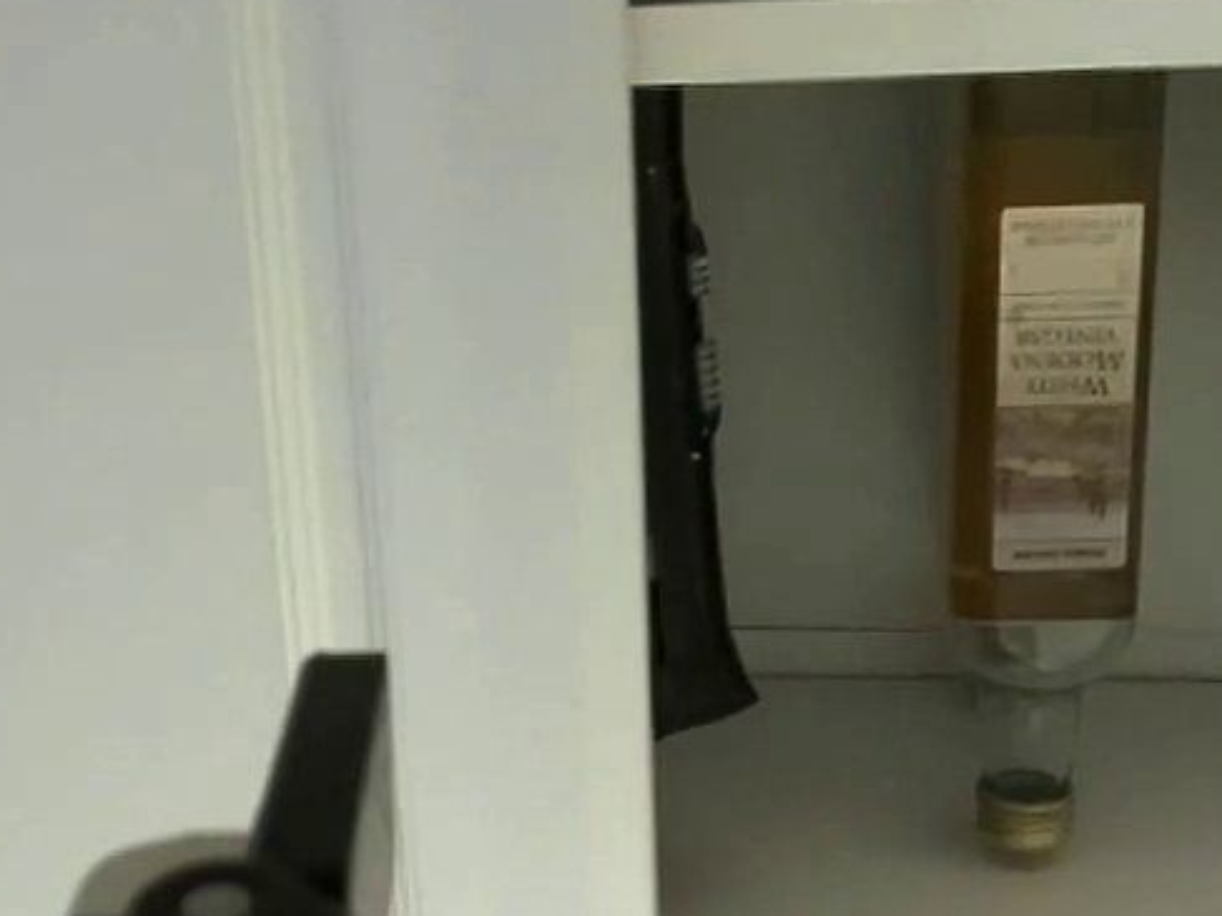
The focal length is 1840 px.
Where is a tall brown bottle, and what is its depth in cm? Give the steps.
Position in the image: (1060, 131)
Opposite edges: (957, 352), (1145, 359)
Apparent size = √((1145 − 957)² + (359 − 352)²) = 188 px
Actual size ≈ 5.3 cm
Distance = focal length × actual size ÷ apparent size = 1840 × 5.3 ÷ 188 = 51.9 cm
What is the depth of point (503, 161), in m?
0.417
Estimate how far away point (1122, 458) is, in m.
0.541
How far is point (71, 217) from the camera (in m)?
0.431
